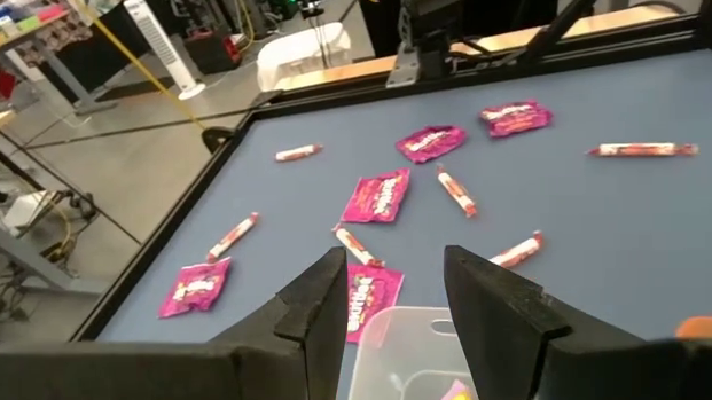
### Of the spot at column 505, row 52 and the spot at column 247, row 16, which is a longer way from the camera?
Of the spot at column 505, row 52 and the spot at column 247, row 16, the camera is farther from the spot at column 247, row 16.

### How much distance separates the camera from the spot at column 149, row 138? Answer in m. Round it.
The distance between the camera and the spot at column 149, row 138 comes out to 3.3 m.

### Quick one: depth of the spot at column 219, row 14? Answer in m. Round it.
In this image, the depth of the spot at column 219, row 14 is roughly 4.1 m.

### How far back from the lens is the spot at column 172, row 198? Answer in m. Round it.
The spot at column 172, row 198 has a depth from the camera of 2.4 m.

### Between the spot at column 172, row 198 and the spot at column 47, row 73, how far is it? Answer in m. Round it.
The 3D distance between the spot at column 47, row 73 and the spot at column 172, row 198 comes to 3.2 m.

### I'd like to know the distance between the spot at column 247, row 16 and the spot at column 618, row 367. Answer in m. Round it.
The estimated distance from the spot at column 618, row 367 to the spot at column 247, row 16 is 4.9 m.

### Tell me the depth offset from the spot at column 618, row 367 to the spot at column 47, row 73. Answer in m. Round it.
The range offset of the spot at column 47, row 73 beyond the spot at column 618, row 367 is 4.1 m.

